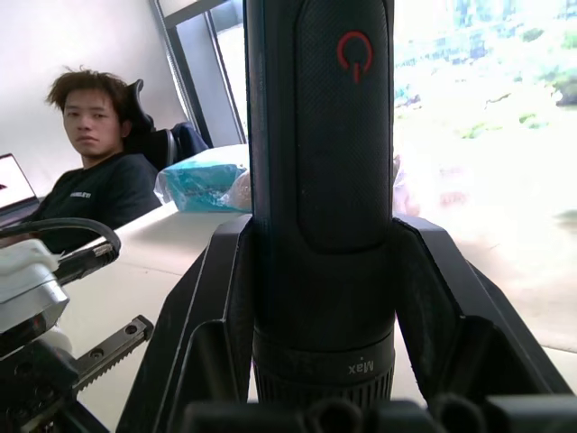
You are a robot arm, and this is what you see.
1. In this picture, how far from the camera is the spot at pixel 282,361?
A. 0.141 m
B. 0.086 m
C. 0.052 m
B.
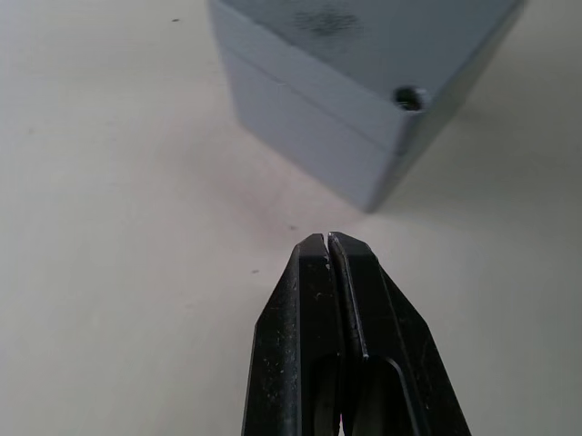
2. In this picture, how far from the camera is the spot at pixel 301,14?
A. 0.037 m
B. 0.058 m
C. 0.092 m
C.
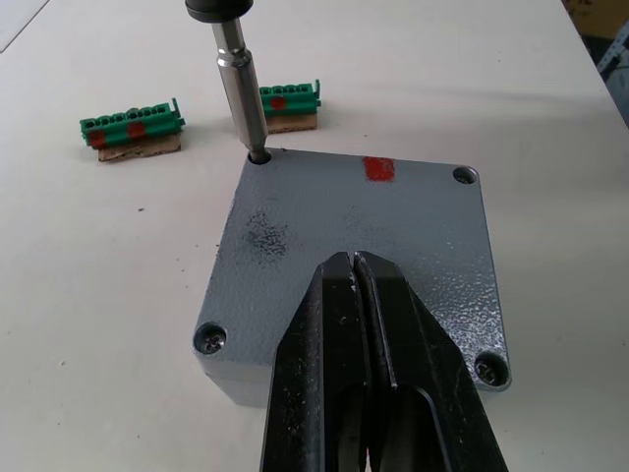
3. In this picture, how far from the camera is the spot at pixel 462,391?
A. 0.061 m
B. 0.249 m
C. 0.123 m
A.
